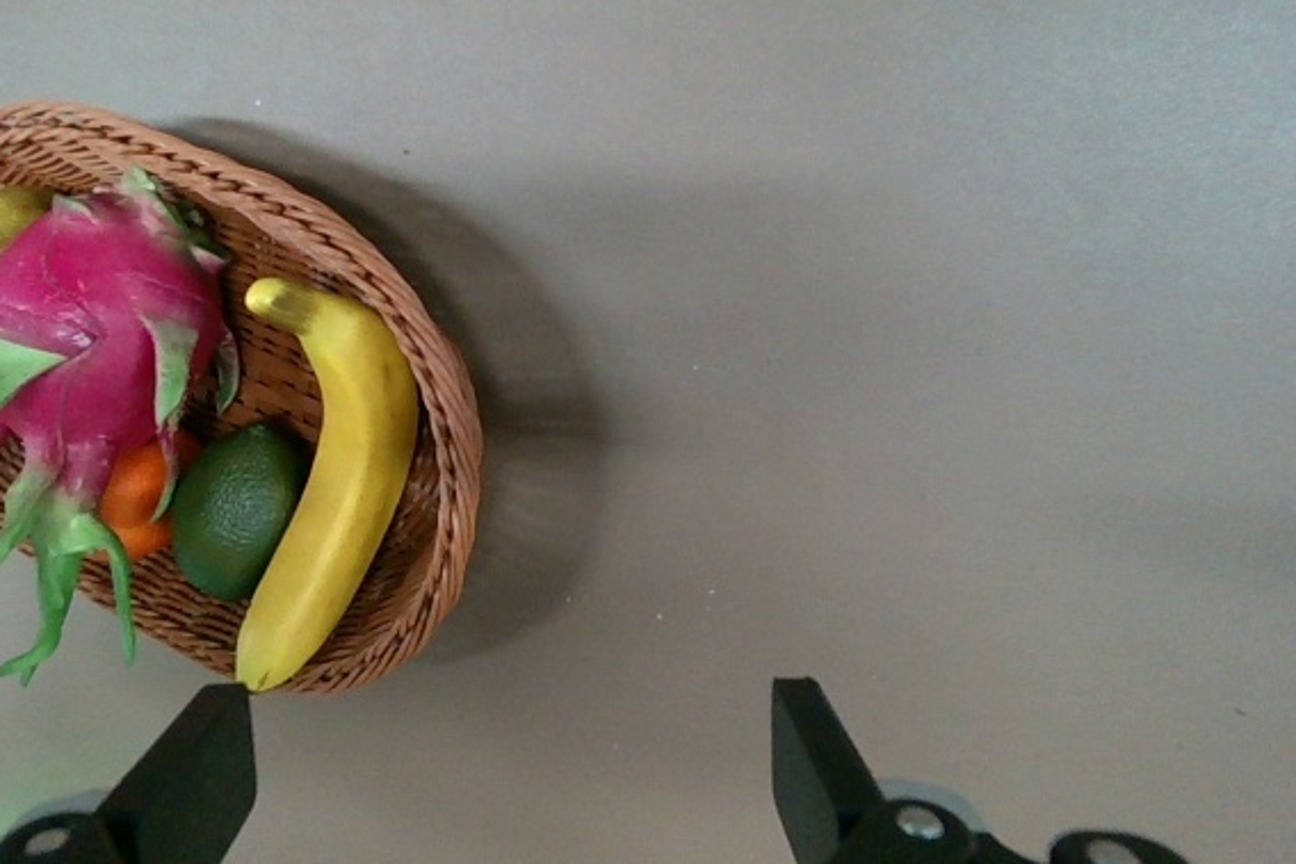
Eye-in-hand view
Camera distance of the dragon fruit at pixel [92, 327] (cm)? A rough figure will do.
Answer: Approximately 37 cm
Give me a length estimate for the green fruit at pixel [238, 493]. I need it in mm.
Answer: Approximately 83 mm
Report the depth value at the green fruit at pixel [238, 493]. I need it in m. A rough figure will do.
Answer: Approximately 0.40 m
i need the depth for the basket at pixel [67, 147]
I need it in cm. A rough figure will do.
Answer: Approximately 40 cm
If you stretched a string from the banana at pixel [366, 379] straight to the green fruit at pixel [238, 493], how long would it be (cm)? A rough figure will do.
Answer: Approximately 9 cm
